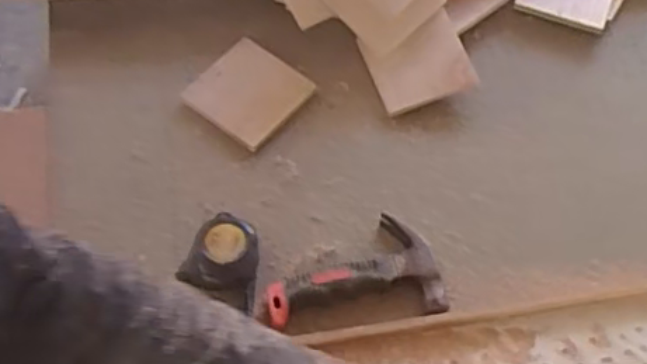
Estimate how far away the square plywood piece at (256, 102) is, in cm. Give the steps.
Edges: (214, 126), (281, 59)
Physical size parallel to the image plane ≈ 9.7 cm
Size in pixels = sqrt((281 - 214)^2 + (126 - 59)^2) = 95 px
Focal length ≈ 800 px
Distance from the camera = focal length * physical size / size in pixels = 800 * 9.7 / 95 = 81.7 cm
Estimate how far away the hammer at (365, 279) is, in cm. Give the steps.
Edges: (260, 304), (445, 285)
Physical size parallel to the image plane ≈ 17.2 cm
Size in pixels = sqrt((445 - 260)^2 + (304 - 285)^2) = 186 px
Distance from the camera = focal length * physical size / size in pixels = 800 * 17.2 / 186 = 74.0 cm
